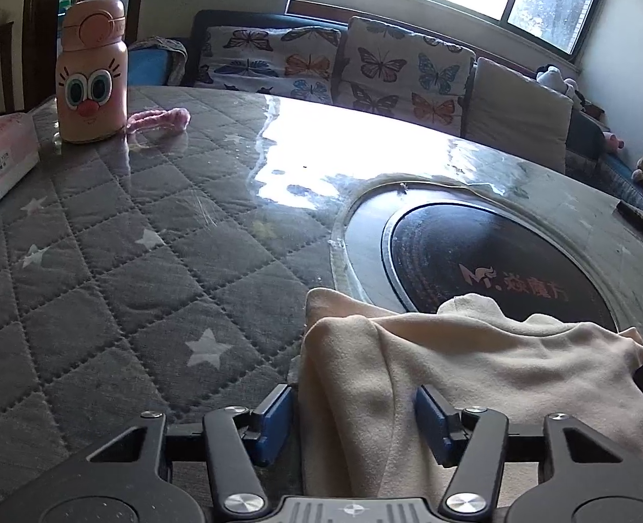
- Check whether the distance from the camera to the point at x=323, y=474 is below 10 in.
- Yep
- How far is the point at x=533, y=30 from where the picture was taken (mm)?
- ~2127 mm
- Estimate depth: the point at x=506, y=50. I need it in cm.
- ~214.7 cm
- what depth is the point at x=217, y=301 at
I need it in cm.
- ~20.9 cm
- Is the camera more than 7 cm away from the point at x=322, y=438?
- Yep
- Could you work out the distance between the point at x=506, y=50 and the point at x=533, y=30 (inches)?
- ~14.0 in
